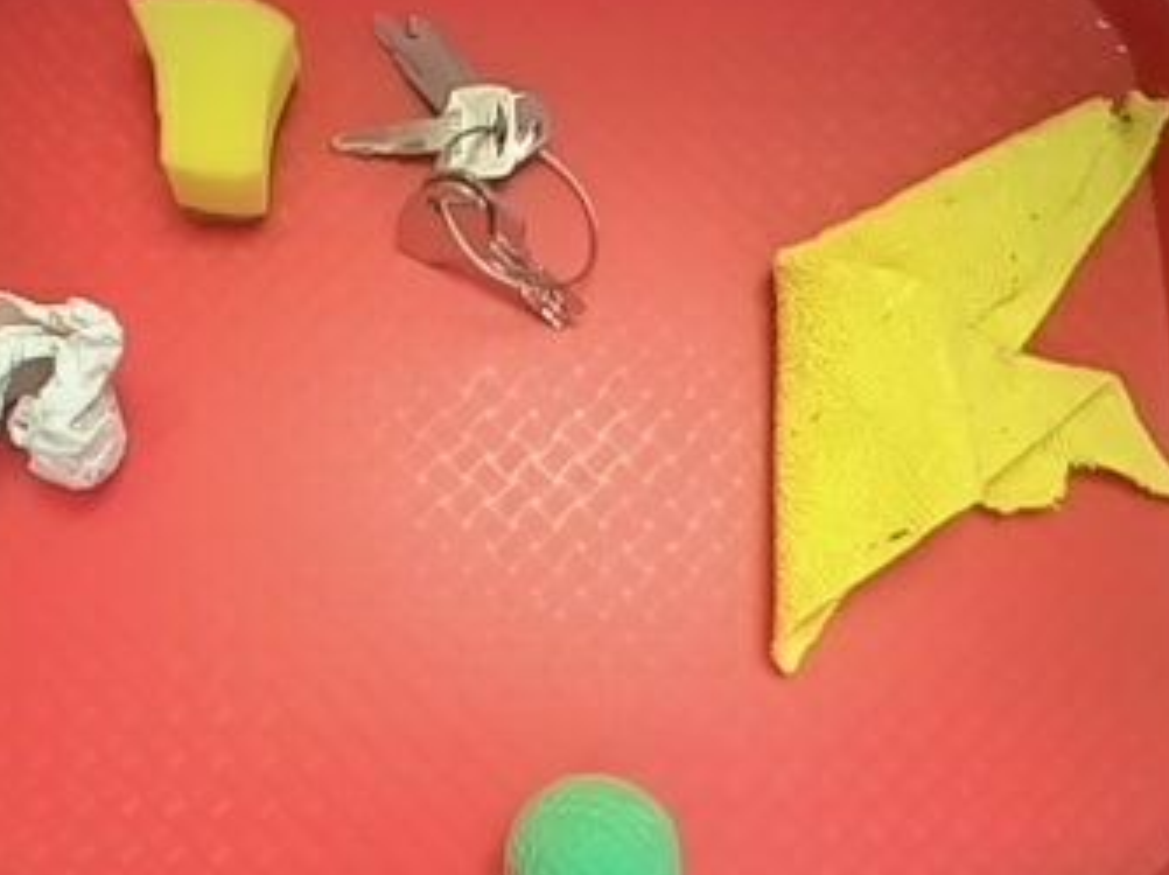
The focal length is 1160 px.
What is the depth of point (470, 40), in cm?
31.3
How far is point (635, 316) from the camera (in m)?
0.305
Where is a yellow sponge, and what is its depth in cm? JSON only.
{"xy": [218, 99], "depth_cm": 28.2}
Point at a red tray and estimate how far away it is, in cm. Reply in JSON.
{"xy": [474, 771], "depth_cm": 29.1}
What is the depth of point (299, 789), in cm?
29.0
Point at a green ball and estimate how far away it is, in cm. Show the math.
Pixel: (596, 862)
Opposite edges: (505, 864), (680, 864)
Apparent size = 680 - 505 = 175 px
Real size ≈ 4.0 cm
Distance from the camera = focal length · real size / apparent size = 1160 · 4.0 / 175 = 26.5 cm
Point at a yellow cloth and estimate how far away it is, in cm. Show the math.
Pixel: (950, 369)
Opposite edges: (897, 196), (1031, 508)
Apparent size = √((1031 - 897)² + (508 - 196)²) = 340 px
Real size ≈ 9.0 cm
Distance from the camera = focal length · real size / apparent size = 1160 · 9.0 / 340 = 30.7 cm
